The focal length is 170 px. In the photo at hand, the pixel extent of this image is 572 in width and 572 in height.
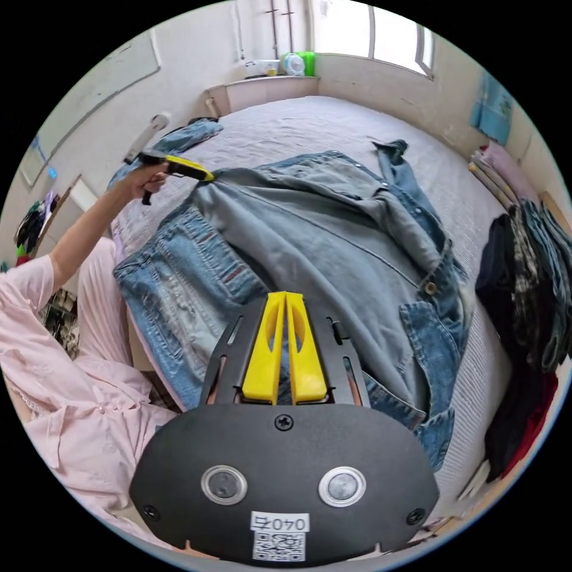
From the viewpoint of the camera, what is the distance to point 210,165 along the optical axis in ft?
1.331

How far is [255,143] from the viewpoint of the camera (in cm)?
45.7

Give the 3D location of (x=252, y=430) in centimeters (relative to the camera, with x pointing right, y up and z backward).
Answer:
(-1.1, -4.3, -4.1)

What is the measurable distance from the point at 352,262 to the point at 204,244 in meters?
0.260

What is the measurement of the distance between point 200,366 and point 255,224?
24.9 cm

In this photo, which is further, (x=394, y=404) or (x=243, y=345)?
(x=394, y=404)

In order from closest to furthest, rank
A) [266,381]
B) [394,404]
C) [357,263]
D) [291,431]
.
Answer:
[291,431], [266,381], [394,404], [357,263]

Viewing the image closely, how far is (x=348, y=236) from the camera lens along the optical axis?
282 mm

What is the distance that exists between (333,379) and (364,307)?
19.0 centimetres

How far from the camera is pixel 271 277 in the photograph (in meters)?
0.246

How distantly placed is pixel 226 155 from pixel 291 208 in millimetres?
382

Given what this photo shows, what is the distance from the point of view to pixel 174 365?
0.209 meters

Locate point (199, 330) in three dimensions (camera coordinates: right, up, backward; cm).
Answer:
(-13.1, -5.6, -22.2)

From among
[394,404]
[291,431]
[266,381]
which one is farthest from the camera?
[394,404]

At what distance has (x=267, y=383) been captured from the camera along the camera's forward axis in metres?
0.061

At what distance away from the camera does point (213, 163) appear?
1.347 feet

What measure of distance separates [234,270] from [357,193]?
12.86 inches

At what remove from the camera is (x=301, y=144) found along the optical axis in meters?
0.440

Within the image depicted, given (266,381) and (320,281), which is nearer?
(266,381)

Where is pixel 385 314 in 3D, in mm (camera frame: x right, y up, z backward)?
(148, -32, -227)

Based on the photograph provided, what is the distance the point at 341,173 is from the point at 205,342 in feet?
1.616

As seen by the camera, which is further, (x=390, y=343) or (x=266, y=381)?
(x=390, y=343)

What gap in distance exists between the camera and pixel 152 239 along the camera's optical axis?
0.291 m
